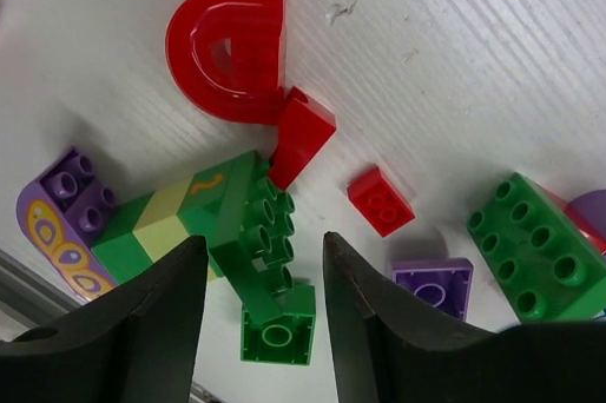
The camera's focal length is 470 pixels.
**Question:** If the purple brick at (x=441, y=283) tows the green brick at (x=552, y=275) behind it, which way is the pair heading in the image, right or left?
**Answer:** left

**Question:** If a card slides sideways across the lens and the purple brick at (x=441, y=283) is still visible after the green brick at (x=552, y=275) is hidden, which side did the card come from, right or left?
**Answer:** right

